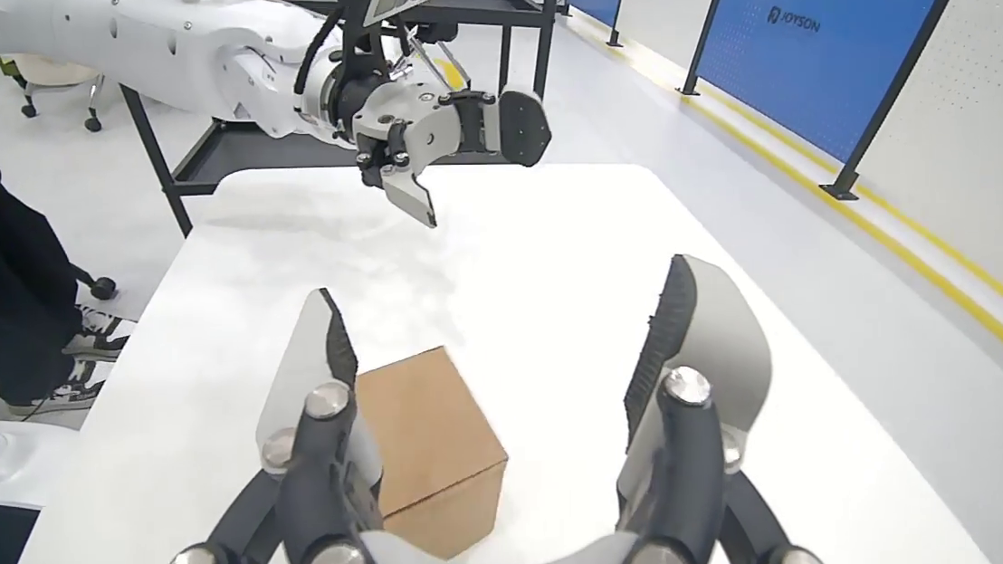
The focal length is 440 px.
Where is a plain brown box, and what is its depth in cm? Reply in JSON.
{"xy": [444, 461], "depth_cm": 20.0}
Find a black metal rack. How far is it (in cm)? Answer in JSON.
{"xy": [226, 149], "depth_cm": 99.1}
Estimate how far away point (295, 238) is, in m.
0.455
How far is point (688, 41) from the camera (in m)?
2.785
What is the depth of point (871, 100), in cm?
180.4
